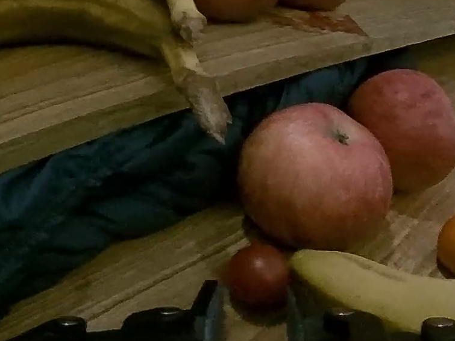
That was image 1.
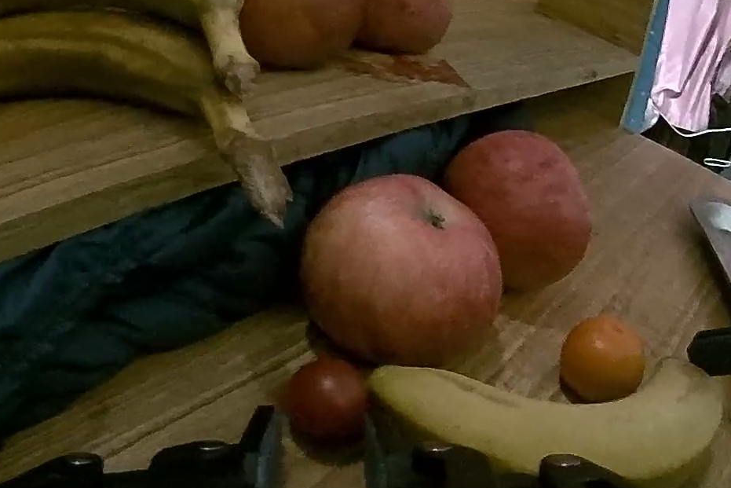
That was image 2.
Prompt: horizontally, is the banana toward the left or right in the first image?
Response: left

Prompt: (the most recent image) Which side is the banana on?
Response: left

